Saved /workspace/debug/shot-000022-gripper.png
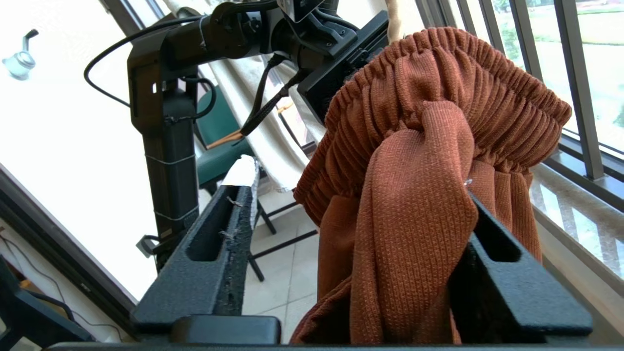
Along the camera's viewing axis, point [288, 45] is 0.334 metres out.
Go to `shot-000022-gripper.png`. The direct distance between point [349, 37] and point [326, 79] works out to 0.044 metres.
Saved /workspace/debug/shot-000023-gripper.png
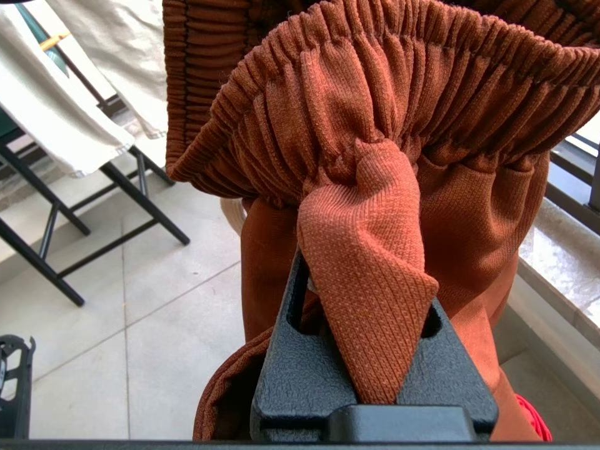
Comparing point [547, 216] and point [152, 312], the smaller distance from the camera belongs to point [547, 216].
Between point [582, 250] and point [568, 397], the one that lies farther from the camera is point [568, 397].
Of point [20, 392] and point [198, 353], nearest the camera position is point [20, 392].
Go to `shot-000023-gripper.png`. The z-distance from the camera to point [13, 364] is 0.592 metres.
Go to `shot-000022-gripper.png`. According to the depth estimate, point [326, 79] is 0.285 metres from the camera.
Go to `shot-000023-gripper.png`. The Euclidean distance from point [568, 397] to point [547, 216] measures 0.323 metres.
